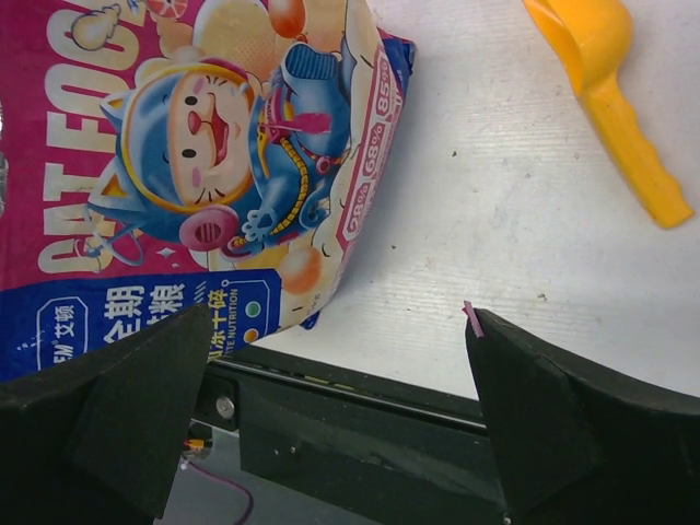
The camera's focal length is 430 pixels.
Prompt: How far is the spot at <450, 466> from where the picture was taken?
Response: 42.3 cm.

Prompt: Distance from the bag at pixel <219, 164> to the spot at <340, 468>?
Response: 38.3 cm.

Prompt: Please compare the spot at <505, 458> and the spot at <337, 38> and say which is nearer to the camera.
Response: The spot at <505, 458>.

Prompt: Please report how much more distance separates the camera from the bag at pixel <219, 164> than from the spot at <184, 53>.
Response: 3.8 cm.

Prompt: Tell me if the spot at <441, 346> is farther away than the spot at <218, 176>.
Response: Yes.

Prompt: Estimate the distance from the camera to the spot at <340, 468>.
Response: 48.5 cm.

